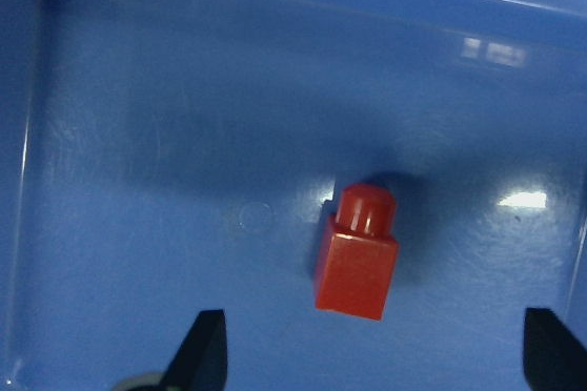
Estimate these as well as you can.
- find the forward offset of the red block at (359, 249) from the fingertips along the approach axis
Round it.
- That'd be 5 cm.
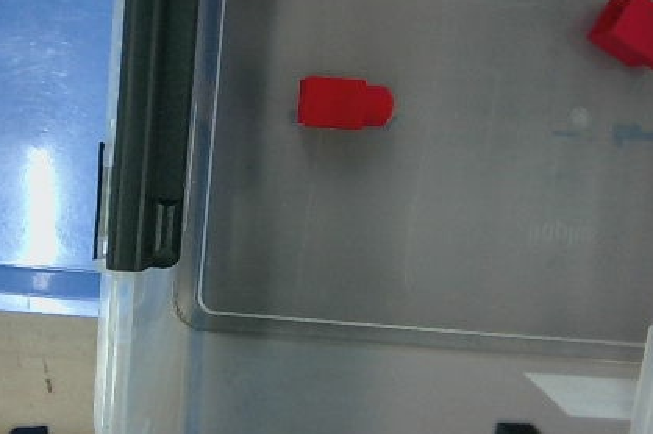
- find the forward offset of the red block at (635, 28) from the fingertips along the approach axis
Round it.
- That'd be 32 cm.
